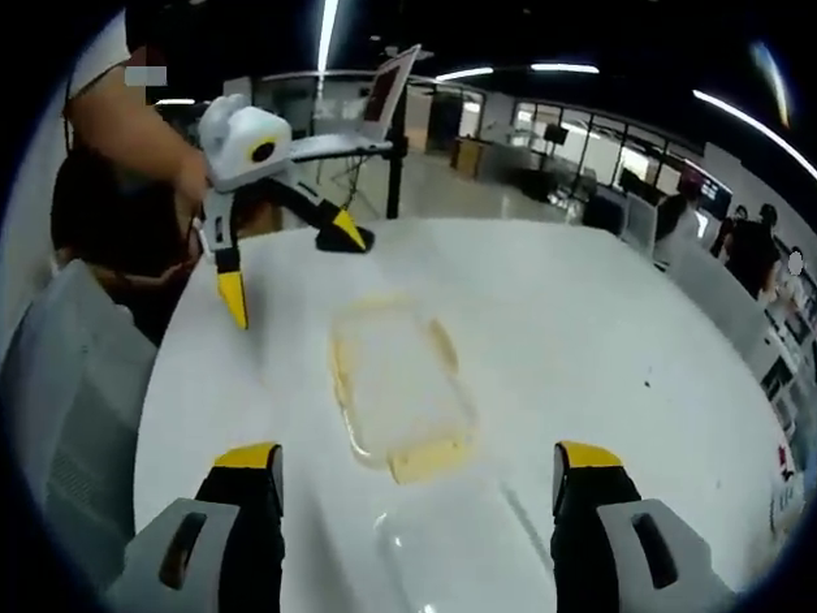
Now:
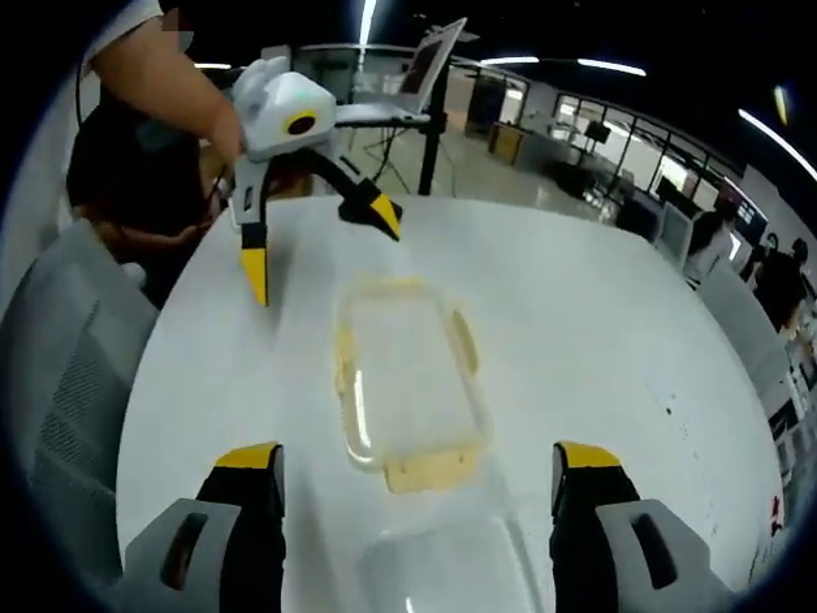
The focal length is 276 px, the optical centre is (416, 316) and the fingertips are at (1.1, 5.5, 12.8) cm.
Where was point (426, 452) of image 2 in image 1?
[423, 444]
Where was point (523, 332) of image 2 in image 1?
[498, 333]
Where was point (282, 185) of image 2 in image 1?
[250, 215]
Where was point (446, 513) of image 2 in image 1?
[448, 493]
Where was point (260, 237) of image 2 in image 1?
[234, 261]
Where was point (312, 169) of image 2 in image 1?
[279, 202]
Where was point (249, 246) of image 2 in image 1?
[223, 271]
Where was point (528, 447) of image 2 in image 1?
[517, 430]
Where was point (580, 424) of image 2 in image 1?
[567, 410]
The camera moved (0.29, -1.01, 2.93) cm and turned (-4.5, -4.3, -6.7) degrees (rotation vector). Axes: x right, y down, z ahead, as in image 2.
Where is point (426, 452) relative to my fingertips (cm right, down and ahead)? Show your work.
Match in image 1: (423, 444)
Lens distortion: small
Without the rotation = (423, 444) rotated by (4.5, 4.3, 6.7) degrees = (430, 420)
Shift in y = 420 - 452 = -32 px
Pixels from centre = 420 - 316 = 104 px
Depth = (focal length * move down - pixels from centre * move ahead) / shift = (276 * (-1.01) - 104 * 2.93) / (-32) = (-278.76 - 304.72) / (-32) = -583.48 / (-32) = 18.2 cm
Right of the camera ≈ 0.7 cm
Down from the camera ≈ 9.9 cm
From the fingertips = (right, down, depth) - fingertips = (0.7, 9.9, 18.2) - (1.1, 5.5, 12.8) = (-0.4, 4.4, 5.4) cm
If I closed now, would that point be between the fingertips? no
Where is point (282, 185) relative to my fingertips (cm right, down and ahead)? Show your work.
Match in image 1: (250, 215)
Lens distortion: too large to triangulate
Depth by eye ≈ 22.3 cm
Right of the camera ≈ -12.9 cm
Down from the camera ≈ -12.7 cm
From the fingertips = (right, down, depth) - fingertips = (-12.9, -12.7, 22.3) - (1.1, 5.5, 12.8) = (-14.0, -18.2, 9.5) cm
If I closed now, would that point be between the fingertips? no
